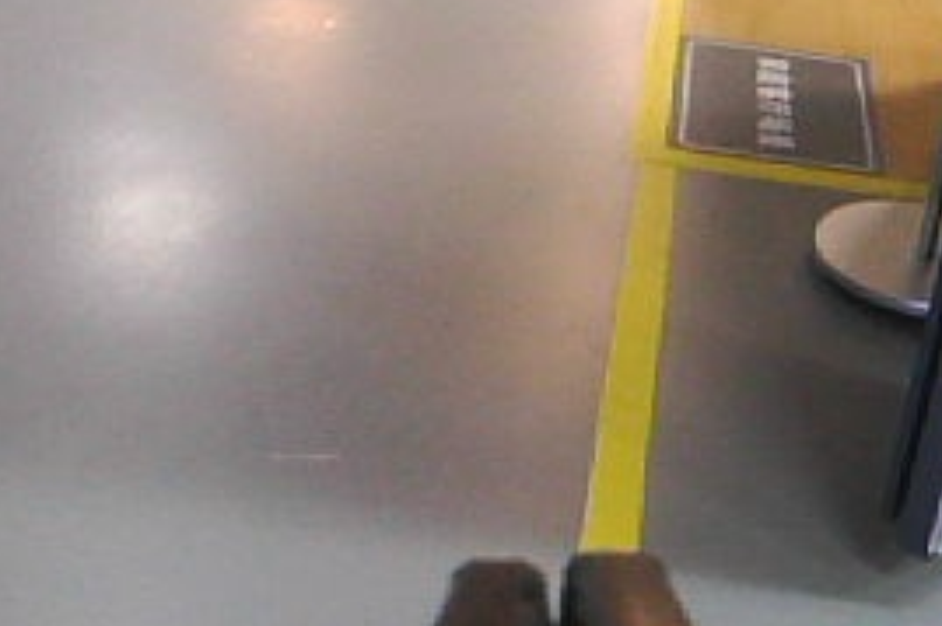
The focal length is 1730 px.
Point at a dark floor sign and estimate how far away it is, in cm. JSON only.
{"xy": [754, 103], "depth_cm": 254.0}
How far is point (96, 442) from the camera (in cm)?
166.1
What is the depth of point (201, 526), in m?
1.559
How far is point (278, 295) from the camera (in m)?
1.929
